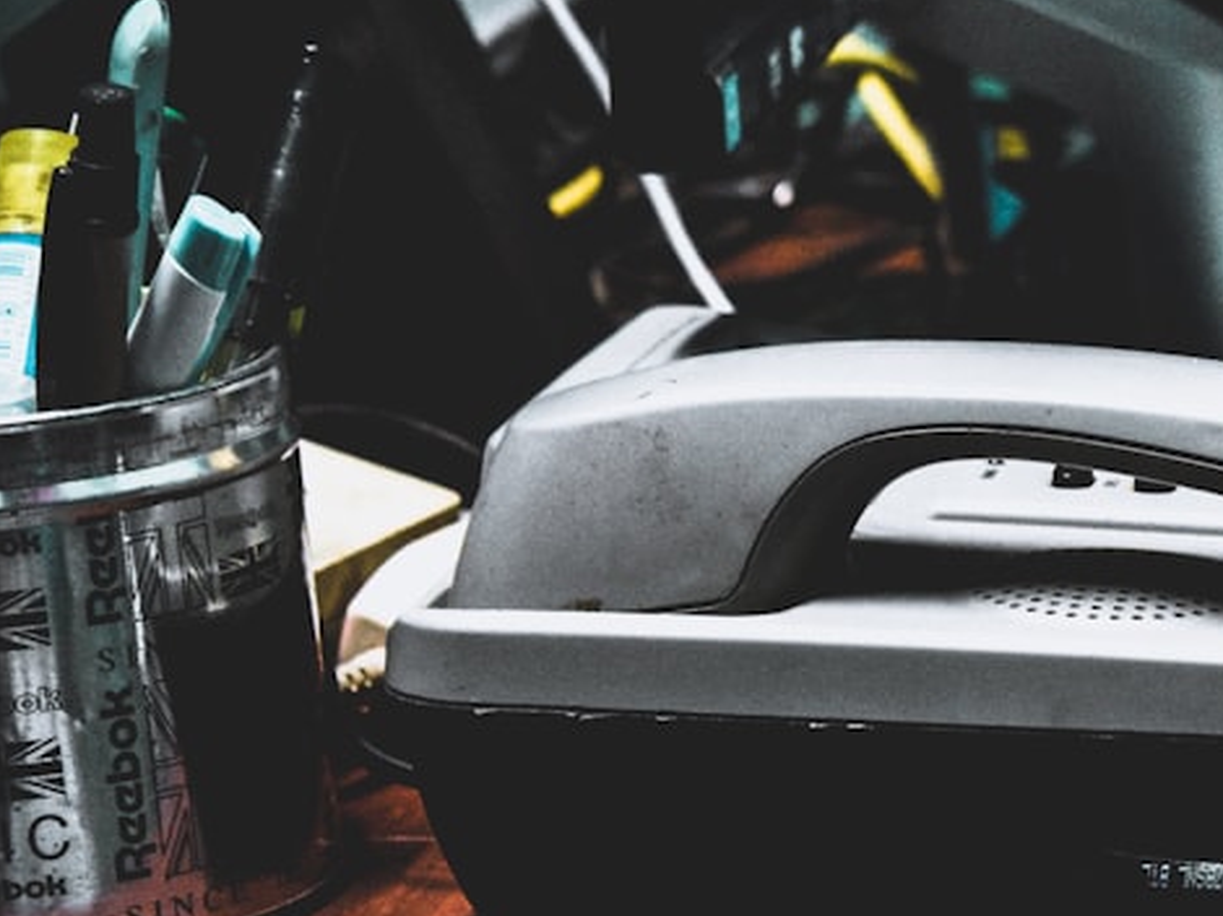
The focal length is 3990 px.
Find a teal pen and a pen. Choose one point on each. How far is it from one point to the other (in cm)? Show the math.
Teal pen: at (149, 102), depth ~ 62.1 cm
Pen: at (290, 206), depth ~ 64.7 cm
Difference in the image plane ~ 2.1 cm
Depth difference = 64.7 - 62.1 = 2.6 cm
Total distance = sqrt(difference in the image plane**2 + depth difference**2) = sqrt(2.1**2 + 2.6**2) = 3.3 cm
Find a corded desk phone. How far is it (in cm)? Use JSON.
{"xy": [1112, 631], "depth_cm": 59.3}
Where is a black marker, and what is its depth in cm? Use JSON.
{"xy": [89, 256], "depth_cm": 59.2}
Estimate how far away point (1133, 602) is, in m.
0.608
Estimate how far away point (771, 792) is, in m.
0.598
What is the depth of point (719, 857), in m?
0.602
